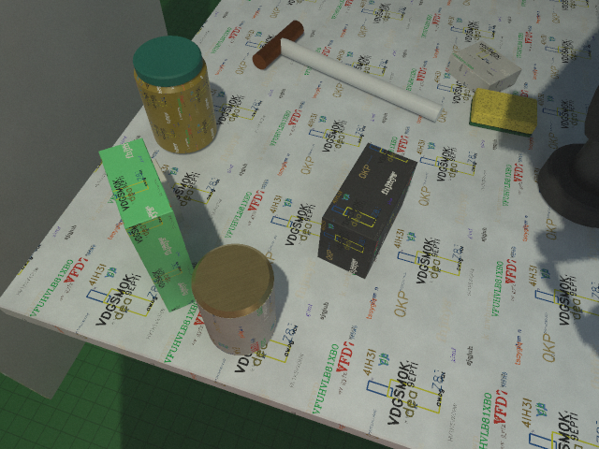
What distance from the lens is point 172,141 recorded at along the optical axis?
0.611m

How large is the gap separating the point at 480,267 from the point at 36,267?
51.8 centimetres

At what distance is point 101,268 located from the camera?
536mm

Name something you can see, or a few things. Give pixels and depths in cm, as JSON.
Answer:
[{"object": "can", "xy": [236, 297], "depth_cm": 40.2}, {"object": "box", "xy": [150, 221], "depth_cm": 37.4}]

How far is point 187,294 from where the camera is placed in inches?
19.48

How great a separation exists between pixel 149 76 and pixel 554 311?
53.1 centimetres

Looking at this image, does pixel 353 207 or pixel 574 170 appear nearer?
pixel 353 207

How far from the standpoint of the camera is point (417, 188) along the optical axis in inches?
24.17

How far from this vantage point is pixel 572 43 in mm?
798

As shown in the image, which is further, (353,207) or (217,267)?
(353,207)

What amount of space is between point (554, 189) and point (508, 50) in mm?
323

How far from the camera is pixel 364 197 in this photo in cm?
49.6

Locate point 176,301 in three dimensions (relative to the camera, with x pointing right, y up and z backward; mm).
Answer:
(-132, -83, -496)

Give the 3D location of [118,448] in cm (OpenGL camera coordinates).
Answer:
(-47.3, -58.6, -121.2)

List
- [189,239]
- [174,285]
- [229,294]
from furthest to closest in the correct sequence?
[189,239] → [174,285] → [229,294]

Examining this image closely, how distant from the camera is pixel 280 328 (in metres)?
0.502

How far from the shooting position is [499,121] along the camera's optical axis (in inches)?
26.01

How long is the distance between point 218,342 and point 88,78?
85.3 cm
